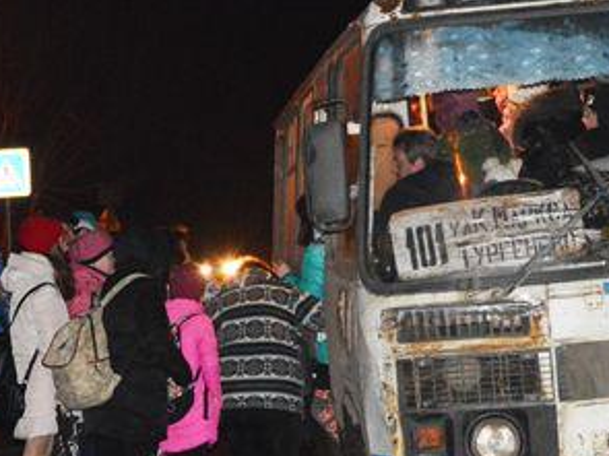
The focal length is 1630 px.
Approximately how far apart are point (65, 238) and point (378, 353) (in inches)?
124

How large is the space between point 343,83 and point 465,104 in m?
0.75

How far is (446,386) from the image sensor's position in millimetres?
6679

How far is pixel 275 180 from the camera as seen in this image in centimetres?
1490

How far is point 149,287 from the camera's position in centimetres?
828

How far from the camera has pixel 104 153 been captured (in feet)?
166

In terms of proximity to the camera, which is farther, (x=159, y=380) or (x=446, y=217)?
(x=159, y=380)

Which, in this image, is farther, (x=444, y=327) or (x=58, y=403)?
(x=58, y=403)

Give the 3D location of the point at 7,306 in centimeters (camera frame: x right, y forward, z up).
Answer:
(-184, 1005, -49)

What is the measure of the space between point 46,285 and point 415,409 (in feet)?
9.08

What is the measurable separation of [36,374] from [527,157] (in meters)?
2.97

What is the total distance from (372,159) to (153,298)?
1.69m

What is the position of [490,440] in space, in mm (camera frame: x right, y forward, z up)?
(755, 6657, -865)

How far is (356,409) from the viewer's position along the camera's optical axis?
24.5 feet

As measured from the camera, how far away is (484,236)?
6.84 m

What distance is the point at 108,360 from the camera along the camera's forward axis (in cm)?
823

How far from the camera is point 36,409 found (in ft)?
28.2

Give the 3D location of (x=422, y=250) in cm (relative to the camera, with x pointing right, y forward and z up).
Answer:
(50, 689, -10)

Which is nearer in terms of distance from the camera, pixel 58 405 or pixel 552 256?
pixel 552 256

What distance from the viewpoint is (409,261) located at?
6.90m

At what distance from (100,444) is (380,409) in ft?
7.06
